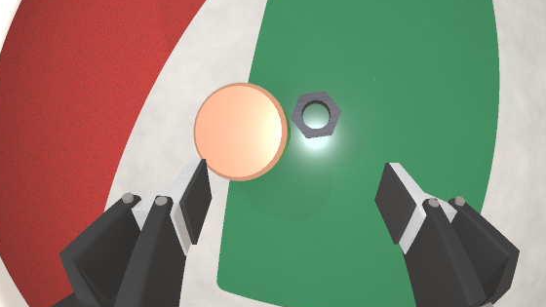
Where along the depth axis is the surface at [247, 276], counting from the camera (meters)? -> It's roughly 0.242 m from the lens.
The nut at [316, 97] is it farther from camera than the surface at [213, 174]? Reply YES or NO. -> NO
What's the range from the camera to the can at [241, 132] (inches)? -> It's about 7.8 in away.
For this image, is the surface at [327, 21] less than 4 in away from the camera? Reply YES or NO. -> NO
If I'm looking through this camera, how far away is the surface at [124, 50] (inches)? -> Roughly 45.6 in from the viewpoint.
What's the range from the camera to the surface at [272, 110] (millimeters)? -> About 192 mm from the camera.
